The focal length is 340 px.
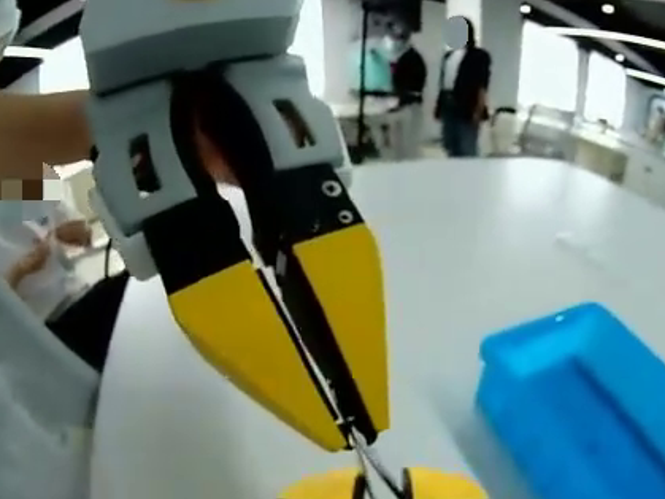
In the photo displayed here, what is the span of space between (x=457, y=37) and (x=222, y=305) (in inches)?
111.31

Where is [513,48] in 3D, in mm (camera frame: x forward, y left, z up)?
(3218, -2076, 2624)

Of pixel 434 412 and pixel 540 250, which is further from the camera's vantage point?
pixel 540 250

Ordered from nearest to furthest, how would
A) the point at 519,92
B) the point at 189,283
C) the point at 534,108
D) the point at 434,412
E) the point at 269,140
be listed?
the point at 189,283 < the point at 269,140 < the point at 434,412 < the point at 534,108 < the point at 519,92

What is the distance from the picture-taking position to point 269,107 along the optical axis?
3.93 inches

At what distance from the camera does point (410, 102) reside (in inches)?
90.07

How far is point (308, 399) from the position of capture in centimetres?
6.9

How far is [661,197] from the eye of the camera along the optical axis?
149.9 centimetres

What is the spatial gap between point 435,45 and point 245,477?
14.576 ft

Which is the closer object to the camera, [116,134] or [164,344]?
[116,134]

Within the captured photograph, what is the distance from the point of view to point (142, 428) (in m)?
0.20

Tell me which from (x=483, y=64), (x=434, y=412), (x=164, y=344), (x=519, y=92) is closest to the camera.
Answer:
(x=434, y=412)

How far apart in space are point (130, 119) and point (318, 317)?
8.1 centimetres

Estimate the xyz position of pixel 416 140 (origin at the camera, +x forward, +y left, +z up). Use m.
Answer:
(2.440, -0.614, 0.850)

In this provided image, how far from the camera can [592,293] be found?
294 millimetres

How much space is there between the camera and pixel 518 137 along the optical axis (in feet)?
8.11

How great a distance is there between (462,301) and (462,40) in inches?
101.65

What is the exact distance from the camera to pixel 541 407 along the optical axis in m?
0.14

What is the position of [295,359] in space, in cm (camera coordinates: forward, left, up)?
(7.2, 0.9, -2.4)

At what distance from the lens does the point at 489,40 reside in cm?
313.0

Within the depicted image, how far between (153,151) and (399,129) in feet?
8.17

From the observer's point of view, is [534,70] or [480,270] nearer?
[480,270]
